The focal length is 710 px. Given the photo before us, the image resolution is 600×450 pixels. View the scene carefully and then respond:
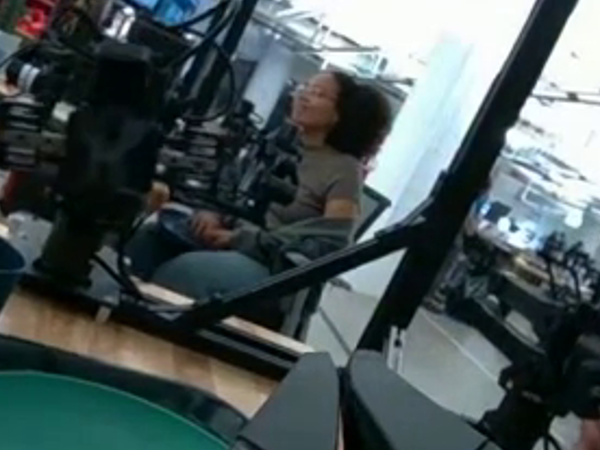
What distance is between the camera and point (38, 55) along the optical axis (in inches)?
61.46

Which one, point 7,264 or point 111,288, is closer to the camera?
point 7,264

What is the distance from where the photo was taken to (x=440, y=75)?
5.184 meters

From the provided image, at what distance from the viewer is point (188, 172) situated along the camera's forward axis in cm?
64.0

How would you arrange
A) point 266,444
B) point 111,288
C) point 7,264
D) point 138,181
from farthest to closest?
point 111,288 → point 138,181 → point 7,264 → point 266,444

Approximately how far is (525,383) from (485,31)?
4721mm

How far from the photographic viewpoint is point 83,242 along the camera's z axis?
734 mm

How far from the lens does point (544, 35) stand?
777mm

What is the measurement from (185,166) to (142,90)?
0.077 meters

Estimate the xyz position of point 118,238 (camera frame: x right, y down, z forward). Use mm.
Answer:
(-199, 15, 767)

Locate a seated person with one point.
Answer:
[309,164]

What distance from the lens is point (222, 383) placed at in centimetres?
72.3

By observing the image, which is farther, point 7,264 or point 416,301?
point 416,301

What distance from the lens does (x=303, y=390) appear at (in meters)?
0.088

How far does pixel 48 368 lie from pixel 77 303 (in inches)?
7.43

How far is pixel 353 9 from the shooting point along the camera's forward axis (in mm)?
5498

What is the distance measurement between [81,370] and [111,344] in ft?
0.418

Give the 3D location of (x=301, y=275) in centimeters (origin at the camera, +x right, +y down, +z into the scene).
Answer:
(0.1, 5.6, 77.7)
